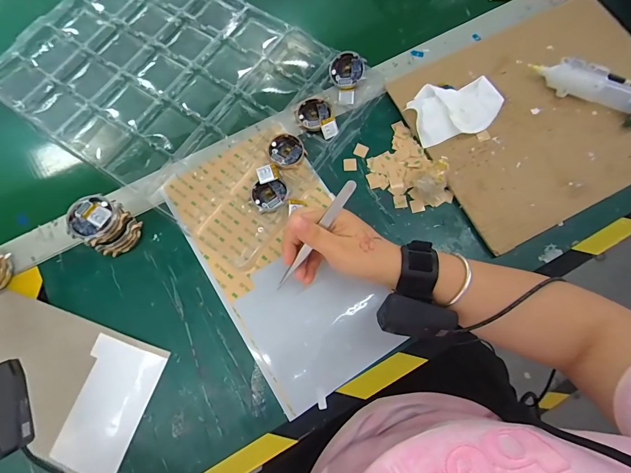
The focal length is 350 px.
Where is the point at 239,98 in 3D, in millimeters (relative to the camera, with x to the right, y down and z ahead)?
(-97, -177, 446)

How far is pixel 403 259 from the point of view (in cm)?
33.3

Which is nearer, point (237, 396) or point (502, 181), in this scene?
point (237, 396)

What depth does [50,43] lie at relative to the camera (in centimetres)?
48.3

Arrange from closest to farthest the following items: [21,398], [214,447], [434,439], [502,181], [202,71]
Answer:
[434,439] < [21,398] < [214,447] < [502,181] < [202,71]

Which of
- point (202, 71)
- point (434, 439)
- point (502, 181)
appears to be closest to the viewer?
point (434, 439)

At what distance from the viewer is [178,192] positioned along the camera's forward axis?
415mm

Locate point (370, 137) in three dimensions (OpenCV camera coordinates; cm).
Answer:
(6.8, -12.4, 43.6)

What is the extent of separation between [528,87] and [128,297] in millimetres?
538

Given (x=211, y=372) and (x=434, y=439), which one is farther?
(x=211, y=372)

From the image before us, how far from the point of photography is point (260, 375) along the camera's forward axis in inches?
14.27

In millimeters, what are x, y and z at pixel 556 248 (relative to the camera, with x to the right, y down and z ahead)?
(273, 13, 395)

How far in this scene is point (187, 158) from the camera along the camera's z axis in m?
0.42

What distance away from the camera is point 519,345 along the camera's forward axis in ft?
1.11

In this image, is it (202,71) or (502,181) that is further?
(202,71)

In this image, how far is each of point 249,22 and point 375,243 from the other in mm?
381

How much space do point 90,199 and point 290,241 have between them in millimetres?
208

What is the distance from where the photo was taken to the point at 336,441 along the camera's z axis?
17.28 inches

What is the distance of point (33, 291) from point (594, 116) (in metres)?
0.69

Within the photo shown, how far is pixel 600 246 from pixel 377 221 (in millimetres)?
253

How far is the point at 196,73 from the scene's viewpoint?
46.0 cm

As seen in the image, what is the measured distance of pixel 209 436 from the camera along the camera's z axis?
0.35m

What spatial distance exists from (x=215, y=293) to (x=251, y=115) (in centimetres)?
22.8
